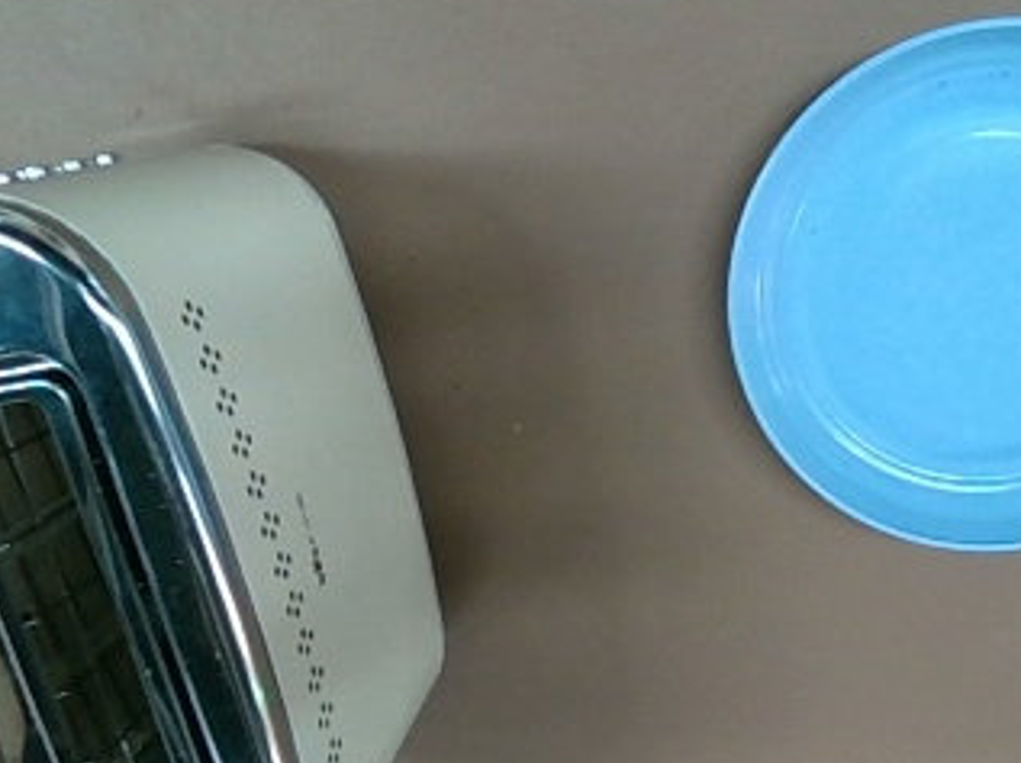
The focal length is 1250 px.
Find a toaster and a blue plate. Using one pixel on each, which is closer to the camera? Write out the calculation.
Toaster: at (98, 368), depth ≈ 32.8 cm
Blue plate: at (1000, 304), depth ≈ 47.6 cm
Compare the depths: 32.8 < 47.6
Closer to the camera: toaster
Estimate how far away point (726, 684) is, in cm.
55.0
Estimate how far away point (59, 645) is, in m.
0.382
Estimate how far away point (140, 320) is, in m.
0.331
